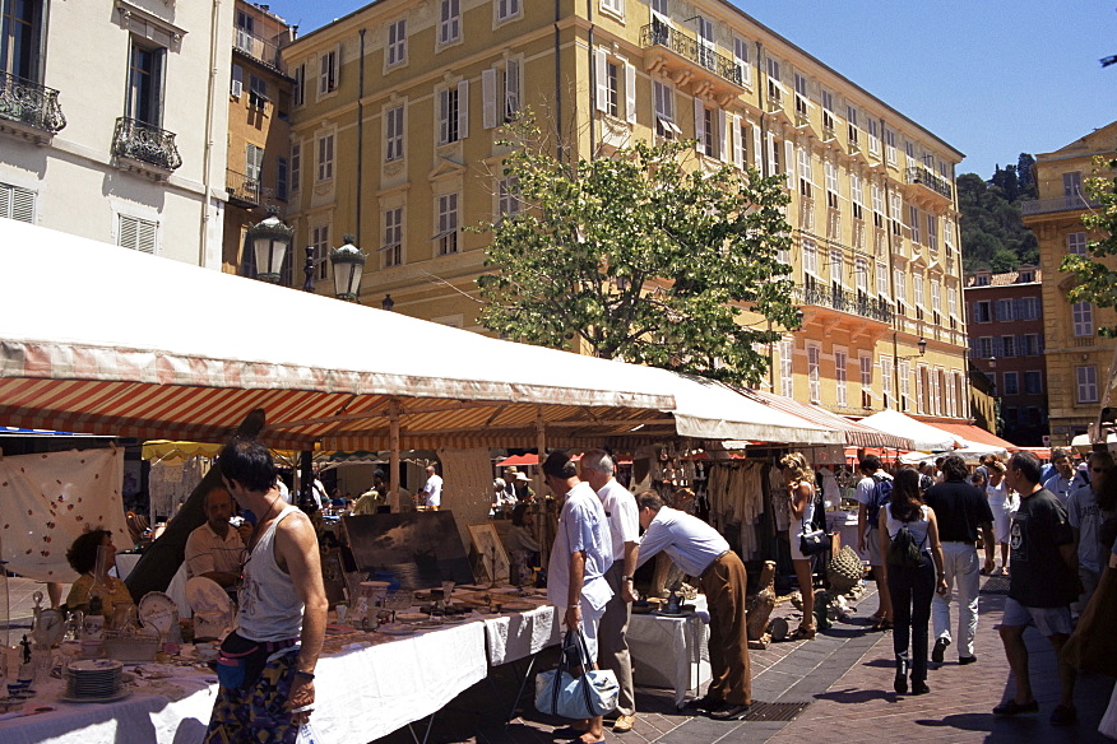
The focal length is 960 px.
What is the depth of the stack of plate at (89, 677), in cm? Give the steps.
Opposite edges: (66, 679), (122, 679)
True size ≈ 23.1 cm
Size in pixels = 122 - 66 = 56 px
Depth = focal length * true size / size in pixels = 960 * 23.1 / 56 = 396.0 cm
